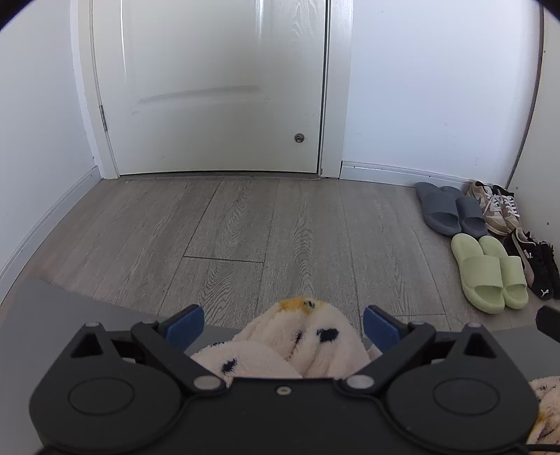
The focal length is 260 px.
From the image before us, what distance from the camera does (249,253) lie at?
615mm

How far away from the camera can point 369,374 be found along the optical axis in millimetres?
61

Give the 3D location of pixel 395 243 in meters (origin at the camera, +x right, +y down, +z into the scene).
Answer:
(0.284, 0.001, 0.642)

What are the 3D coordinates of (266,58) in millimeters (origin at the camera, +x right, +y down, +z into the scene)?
(-57, -530, 620)

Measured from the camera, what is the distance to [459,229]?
0.641 meters

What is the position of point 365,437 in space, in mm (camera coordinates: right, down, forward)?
(16, 40, 41)

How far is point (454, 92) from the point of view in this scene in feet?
2.024

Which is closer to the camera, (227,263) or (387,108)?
(227,263)

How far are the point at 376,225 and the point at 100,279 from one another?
75.5 centimetres

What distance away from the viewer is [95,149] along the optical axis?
32.48 inches

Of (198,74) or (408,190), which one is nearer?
(198,74)

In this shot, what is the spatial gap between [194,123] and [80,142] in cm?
56.0

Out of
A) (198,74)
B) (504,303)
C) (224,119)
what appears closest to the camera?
(504,303)

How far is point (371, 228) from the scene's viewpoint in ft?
2.249

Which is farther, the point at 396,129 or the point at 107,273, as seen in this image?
the point at 396,129

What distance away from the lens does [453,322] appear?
46.1cm

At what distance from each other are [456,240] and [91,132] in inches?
52.50

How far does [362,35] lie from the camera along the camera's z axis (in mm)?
549

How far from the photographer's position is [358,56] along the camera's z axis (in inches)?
23.47

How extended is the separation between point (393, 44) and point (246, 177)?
66.2 cm

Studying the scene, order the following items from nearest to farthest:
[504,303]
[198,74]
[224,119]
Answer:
[504,303]
[198,74]
[224,119]

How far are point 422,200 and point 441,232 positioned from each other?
14.8 cm

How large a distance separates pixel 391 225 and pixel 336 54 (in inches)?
20.41
